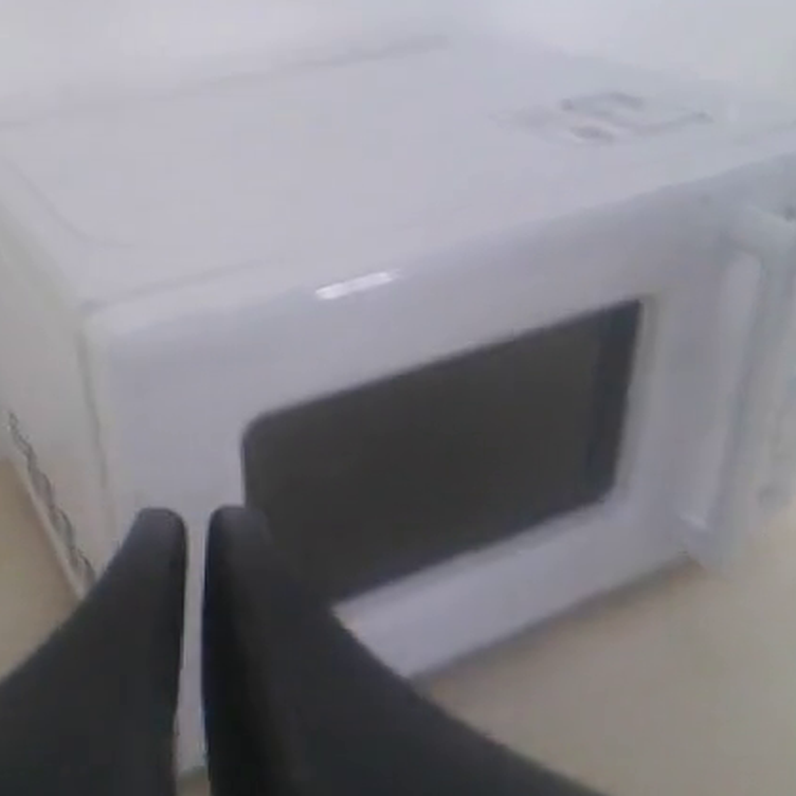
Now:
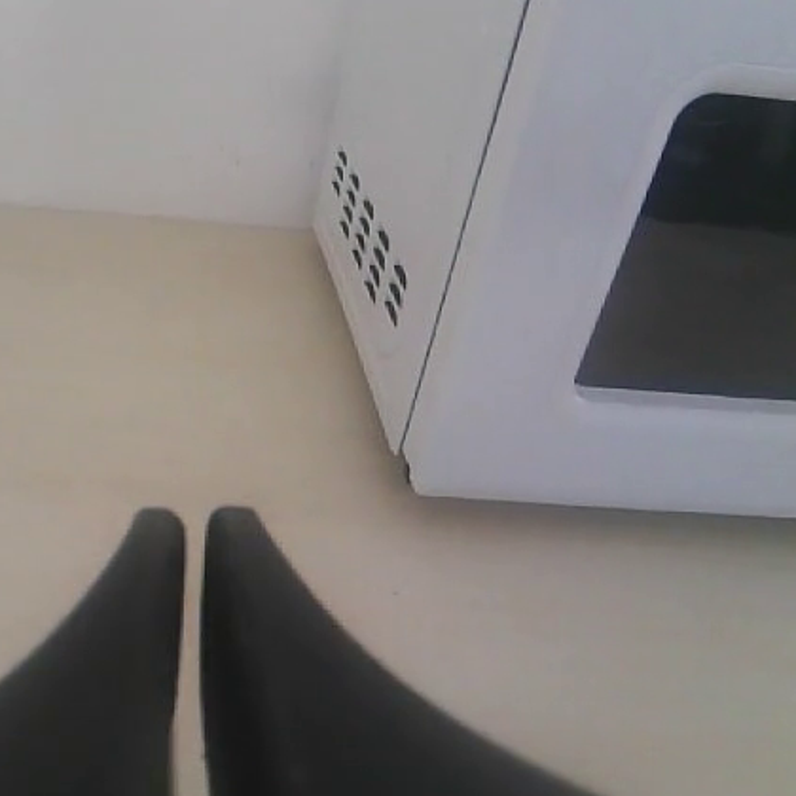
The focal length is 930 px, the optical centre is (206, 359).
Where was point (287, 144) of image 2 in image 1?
out of view
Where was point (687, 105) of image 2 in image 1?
[248, 428]
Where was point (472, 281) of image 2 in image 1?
hidden
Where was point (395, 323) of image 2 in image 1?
hidden
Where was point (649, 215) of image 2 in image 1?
[255, 502]
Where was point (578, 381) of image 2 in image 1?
hidden
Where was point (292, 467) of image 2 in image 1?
hidden
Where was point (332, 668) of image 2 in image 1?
on the gripper
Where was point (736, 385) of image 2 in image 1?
[378, 574]
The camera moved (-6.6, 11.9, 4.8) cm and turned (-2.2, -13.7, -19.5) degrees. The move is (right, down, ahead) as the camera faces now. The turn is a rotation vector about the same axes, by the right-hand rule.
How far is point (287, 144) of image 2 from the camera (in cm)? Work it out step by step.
In image 1: out of view, so can't triangulate
Depth: about 65.3 cm
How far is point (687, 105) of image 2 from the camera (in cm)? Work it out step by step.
In image 1: (248, 428)
Lens distortion: small
With the camera's turn undone = (248, 428) rotated by (2.2, 13.7, 19.5) degrees = (452, 444)
Shift in y = 444 - 105 = 339 px
Pixels from centre = 444 - 359 = 85 px
Depth = (focal length * move down - pixels from centre * move ahead) / shift = (930 * 11.9 - 85 * 4.8) / 339 = (11067 - 408) / 339 = 10659 / 339 = 31.4 cm
